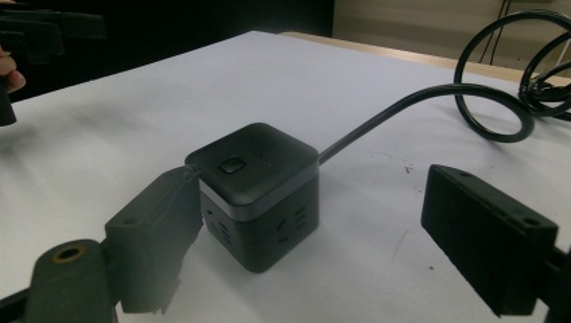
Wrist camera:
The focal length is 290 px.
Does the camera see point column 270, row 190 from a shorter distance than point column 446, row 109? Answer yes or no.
Yes
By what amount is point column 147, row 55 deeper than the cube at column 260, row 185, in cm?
62.2 centimeters farther.
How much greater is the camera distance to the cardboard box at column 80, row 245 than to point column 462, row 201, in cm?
I don't see the cardboard box anywhere in the frame.
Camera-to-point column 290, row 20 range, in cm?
112.4 centimeters from the camera.
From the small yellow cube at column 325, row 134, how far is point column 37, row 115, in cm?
There isn't a small yellow cube in this view.
